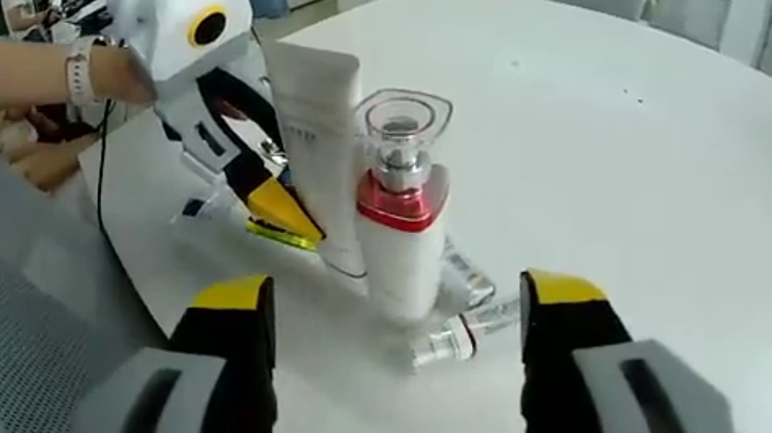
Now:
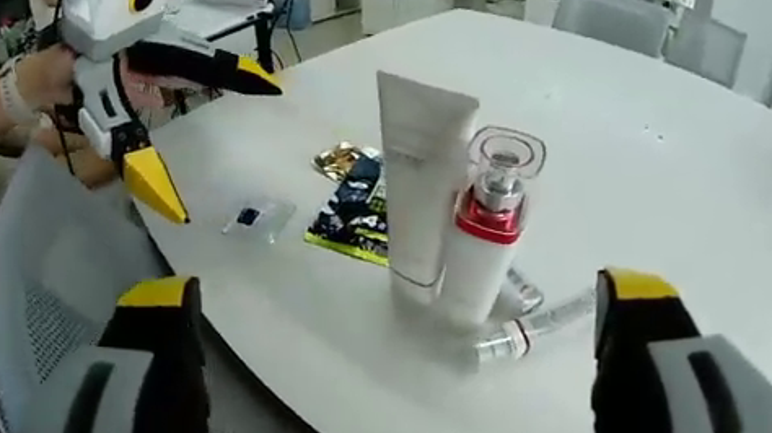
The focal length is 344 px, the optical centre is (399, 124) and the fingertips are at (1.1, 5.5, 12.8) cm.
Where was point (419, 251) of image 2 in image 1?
[338, 239]
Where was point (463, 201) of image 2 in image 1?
[362, 181]
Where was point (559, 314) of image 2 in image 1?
[511, 308]
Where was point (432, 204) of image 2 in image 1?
[335, 186]
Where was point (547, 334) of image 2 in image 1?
[497, 331]
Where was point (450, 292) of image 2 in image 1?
[376, 284]
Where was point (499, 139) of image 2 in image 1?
[395, 103]
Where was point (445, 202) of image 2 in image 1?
[348, 183]
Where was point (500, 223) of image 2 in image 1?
[407, 206]
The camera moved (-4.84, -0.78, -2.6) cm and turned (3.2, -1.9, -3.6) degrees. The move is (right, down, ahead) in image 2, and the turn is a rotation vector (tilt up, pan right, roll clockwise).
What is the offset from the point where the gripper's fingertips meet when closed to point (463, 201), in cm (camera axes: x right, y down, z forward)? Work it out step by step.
In image 1: (362, 181)
Lens distortion: small
Corrected for the turn = (362, 181) rotated by (-3.2, 1.9, 3.6) degrees = (369, 199)
Shift in x = 369 − 463 = -94 px
Pixels from centre = 369 − 399 = -30 px
Depth = (focal length × move right − pixels from centre × move ahead) / shift = (344 × (-4.84) − (-30) × (-2.6)) / (-94) = (-1664.96 − 78) / (-94) = -1742.96 / (-94) = 18.5 cm
Right of the camera ≈ 3.6 cm
Down from the camera ≈ 4.2 cm
From the fingertips = (right, down, depth) − fingertips = (3.6, 4.2, 18.5) − (1.1, 5.5, 12.8) = (2.5, -1.3, 5.7) cm
If I closed now, would that point be between the fingertips? no
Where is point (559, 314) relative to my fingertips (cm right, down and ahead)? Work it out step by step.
In image 1: (511, 308)
Lens distortion: too large to triangulate
Estimated depth ≈ 20.7 cm
Right of the camera ≈ 11.9 cm
Down from the camera ≈ 14.2 cm
From the fingertips = (right, down, depth) − fingertips = (11.9, 14.2, 20.7) − (1.1, 5.5, 12.8) = (10.8, 8.7, 7.9) cm
If I closed now, would that point be between the fingertips? no
